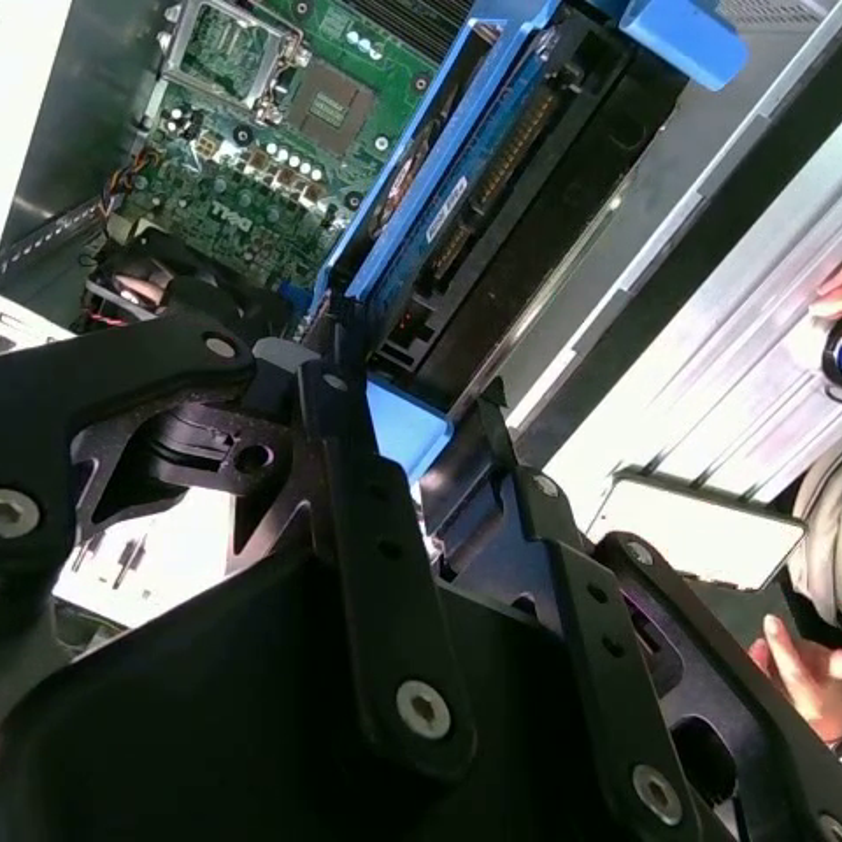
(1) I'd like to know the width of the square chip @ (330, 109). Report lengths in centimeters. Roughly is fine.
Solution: That'd be about 4 centimeters.
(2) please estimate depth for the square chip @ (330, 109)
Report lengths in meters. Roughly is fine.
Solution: The camera is 0.39 meters from the square chip @ (330, 109).
